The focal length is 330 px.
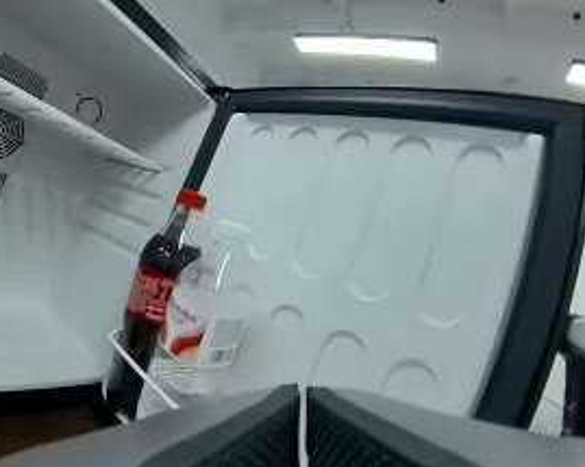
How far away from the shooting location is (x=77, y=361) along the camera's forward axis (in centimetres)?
40.0

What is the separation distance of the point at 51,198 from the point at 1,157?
4.15 inches

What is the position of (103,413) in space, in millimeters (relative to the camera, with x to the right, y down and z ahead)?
(-255, 245, 380)

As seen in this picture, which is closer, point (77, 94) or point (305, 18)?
point (77, 94)

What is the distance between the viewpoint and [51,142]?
1.412ft

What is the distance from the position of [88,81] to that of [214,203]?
314 millimetres

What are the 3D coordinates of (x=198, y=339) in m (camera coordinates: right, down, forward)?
(-0.090, 0.103, 0.305)

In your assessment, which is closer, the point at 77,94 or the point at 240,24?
the point at 77,94

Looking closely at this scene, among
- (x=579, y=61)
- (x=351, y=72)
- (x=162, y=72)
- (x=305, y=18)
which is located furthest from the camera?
(x=351, y=72)

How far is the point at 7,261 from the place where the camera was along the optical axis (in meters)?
0.421

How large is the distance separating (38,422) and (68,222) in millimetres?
317

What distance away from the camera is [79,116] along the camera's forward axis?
0.466 meters

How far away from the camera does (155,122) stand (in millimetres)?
476

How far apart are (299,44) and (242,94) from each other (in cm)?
274.3

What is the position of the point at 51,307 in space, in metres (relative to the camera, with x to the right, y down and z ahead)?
(-0.407, 0.127, 0.480)

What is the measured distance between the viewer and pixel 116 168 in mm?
488

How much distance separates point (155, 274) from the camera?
1.058 ft

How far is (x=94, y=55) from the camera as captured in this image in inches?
14.68

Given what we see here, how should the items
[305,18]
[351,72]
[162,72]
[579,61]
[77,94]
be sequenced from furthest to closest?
[351,72], [305,18], [579,61], [77,94], [162,72]

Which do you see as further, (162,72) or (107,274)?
(107,274)

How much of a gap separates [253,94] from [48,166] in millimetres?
338

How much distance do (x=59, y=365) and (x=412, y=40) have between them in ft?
8.874

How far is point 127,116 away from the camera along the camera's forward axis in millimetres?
511
